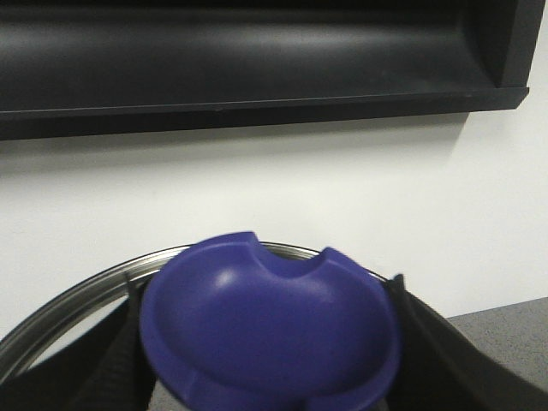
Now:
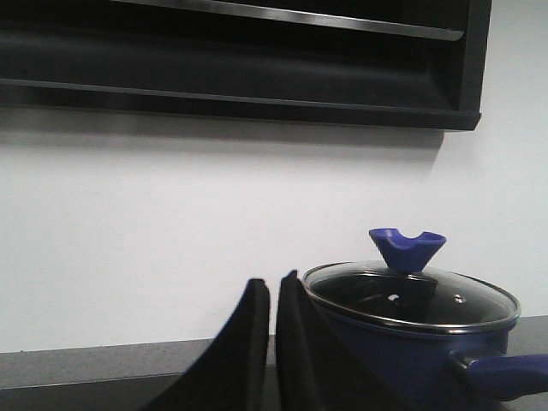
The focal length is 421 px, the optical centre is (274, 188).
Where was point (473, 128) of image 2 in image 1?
[514, 107]
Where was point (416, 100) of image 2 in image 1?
[442, 73]
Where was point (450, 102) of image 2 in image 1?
[489, 72]
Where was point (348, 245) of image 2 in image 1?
[348, 251]
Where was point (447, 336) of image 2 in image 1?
out of view
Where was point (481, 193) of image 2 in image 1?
[511, 171]
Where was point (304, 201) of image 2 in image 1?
[293, 208]
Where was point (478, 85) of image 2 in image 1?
[529, 49]
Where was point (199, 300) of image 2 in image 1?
hidden
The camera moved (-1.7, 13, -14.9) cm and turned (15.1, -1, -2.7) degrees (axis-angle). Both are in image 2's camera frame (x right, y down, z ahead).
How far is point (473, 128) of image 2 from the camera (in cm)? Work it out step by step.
Match in image 1: (514, 107)
Lens distortion: small
Without the rotation = (514, 107) rotated by (-15.1, 1, 2.7) degrees = (522, 230)
Disparity in y = 230 - 128 = 102 px
Pixels from centre = 230 - 188 = 42 px
Depth = (focal length * move down - pixels from centre * move ahead) / disparity = (421 * 13 - 42 * (-14.9)) / 102 = (5473 - (-625.8)) / 102 = 6098.8 / 102 = 59.8 cm
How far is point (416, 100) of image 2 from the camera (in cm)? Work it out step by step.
Match in image 1: (442, 73)
Lens distortion: small
Without the rotation = (442, 73) rotated by (-15.1, 1, 2.7) degrees = (447, 194)
Disparity in y = 194 - 100 = 94 px
Pixels from centre = 194 - 188 = 6 px
Depth = (focal length * move down - pixels from centre * move ahead) / disparity = (421 * 13 - 6 * (-14.9)) / 94 = (5473 - (-89.4)) / 94 = 5562.4 / 94 = 59.2 cm
